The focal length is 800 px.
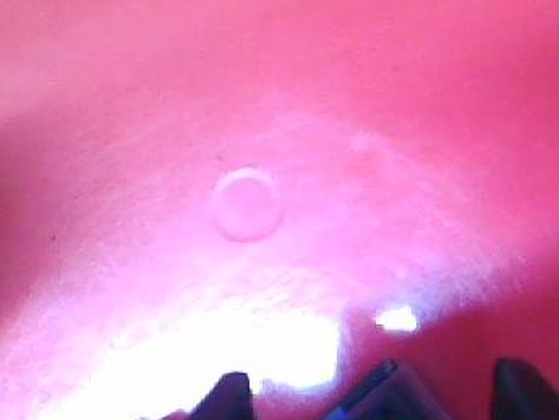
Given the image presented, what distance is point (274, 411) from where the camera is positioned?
0.16 m

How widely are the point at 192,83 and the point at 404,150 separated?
1.86 inches

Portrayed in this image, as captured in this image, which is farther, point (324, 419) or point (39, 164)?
point (39, 164)

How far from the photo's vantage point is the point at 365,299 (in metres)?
0.16

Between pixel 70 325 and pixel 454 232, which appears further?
pixel 70 325

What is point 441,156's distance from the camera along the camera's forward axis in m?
0.16

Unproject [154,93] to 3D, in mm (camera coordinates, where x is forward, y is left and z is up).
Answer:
(174, 26, 25)

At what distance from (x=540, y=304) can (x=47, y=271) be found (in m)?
0.10

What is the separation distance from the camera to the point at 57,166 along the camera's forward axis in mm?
178

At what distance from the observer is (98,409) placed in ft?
0.57

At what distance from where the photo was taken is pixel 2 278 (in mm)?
180

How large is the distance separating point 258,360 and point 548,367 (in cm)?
5.8

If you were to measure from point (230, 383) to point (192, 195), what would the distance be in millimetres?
68

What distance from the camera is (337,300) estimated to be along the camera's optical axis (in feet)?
0.53

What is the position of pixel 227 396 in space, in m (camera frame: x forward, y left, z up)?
(0.104, 0.007, -0.024)

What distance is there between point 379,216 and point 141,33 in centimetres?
6.5

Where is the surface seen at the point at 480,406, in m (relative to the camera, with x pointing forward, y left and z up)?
(0.153, -0.039, -0.038)

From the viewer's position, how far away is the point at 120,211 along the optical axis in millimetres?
174

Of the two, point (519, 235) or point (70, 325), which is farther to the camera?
point (70, 325)

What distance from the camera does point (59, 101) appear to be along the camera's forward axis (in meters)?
0.18
